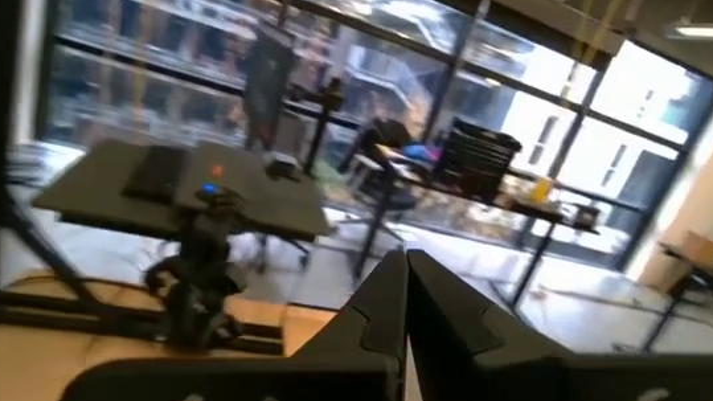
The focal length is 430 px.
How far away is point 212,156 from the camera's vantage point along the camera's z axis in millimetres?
1588

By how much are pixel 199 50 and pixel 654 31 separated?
4359 mm

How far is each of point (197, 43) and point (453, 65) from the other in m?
2.265

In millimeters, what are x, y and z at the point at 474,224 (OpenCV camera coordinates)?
(1245, 249, 4502)

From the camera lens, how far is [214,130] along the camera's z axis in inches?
150.32

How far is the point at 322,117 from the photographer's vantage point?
1.661 meters

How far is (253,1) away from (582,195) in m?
4.050

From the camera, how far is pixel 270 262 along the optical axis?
3.098 m

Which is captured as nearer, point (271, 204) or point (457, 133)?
point (271, 204)

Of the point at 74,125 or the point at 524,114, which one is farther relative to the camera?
the point at 524,114

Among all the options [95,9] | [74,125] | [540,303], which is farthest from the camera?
[540,303]

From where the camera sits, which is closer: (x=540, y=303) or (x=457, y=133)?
(x=457, y=133)

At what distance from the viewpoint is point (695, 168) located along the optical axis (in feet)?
15.122

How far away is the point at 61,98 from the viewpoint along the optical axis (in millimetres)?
3489

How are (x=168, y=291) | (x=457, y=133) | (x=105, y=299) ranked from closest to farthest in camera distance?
(x=168, y=291) < (x=105, y=299) < (x=457, y=133)

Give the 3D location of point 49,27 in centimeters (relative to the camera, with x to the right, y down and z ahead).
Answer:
(-233.0, -131.6, 327.5)

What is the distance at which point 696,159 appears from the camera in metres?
4.643

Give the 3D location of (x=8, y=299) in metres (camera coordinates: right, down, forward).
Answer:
(-0.669, 0.191, 0.842)

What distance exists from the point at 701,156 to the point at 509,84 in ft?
7.944

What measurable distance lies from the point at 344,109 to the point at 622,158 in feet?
10.734

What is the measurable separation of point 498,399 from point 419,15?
4108 millimetres

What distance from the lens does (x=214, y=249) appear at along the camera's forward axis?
30.39 inches

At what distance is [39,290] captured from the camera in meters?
0.890
